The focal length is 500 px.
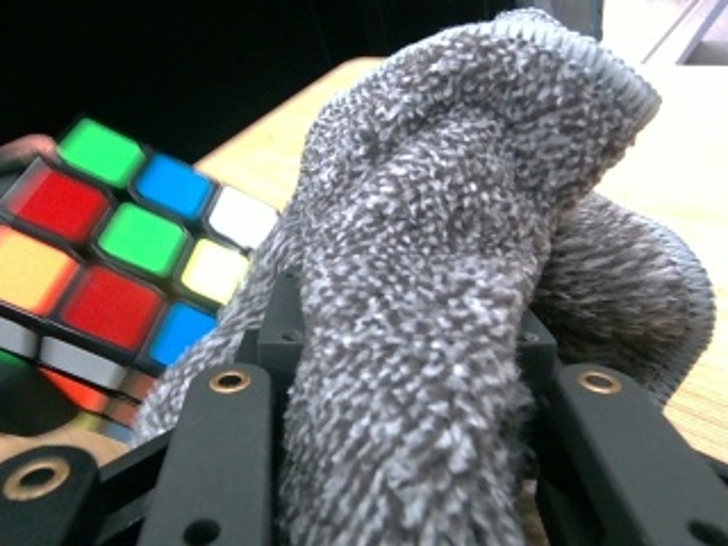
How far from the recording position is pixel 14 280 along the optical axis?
0.316 feet

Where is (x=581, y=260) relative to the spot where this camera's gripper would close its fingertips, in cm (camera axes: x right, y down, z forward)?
(3.9, -0.9, -1.1)

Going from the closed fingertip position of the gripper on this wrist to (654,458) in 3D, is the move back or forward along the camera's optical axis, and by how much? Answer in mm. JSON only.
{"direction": "back", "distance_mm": 53}

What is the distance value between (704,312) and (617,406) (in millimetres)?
44

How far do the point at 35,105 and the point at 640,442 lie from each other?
0.966m

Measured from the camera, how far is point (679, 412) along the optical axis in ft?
0.696

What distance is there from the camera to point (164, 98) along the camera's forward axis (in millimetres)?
958

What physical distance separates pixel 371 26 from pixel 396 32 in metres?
0.069

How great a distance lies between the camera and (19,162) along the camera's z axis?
16.6 centimetres

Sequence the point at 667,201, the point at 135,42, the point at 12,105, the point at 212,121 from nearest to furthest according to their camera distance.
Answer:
the point at 667,201 < the point at 12,105 < the point at 135,42 < the point at 212,121

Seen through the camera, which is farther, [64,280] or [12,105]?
[12,105]

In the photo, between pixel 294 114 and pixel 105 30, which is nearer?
pixel 294 114

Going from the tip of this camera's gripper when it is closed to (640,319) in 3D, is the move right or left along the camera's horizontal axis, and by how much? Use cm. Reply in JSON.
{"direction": "right", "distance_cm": 5.0}

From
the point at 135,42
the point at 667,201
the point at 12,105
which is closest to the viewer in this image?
the point at 667,201

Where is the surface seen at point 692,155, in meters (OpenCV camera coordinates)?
(0.216, -0.077, 0.331)

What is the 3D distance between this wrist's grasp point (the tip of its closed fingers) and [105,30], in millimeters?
960

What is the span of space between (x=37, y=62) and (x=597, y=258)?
0.941 meters

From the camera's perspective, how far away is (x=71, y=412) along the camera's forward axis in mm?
113

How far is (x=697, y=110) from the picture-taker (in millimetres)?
366

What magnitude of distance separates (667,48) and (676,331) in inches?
70.52

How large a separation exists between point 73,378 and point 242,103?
3.600ft

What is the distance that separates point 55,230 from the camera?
0.343 ft

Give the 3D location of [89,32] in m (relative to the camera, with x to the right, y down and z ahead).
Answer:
(-0.467, -0.410, 0.819)

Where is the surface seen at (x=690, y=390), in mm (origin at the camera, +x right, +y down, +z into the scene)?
(141, 51, 218)

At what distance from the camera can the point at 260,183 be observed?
460 millimetres

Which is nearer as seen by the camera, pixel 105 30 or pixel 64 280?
pixel 64 280

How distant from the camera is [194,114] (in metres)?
1.019
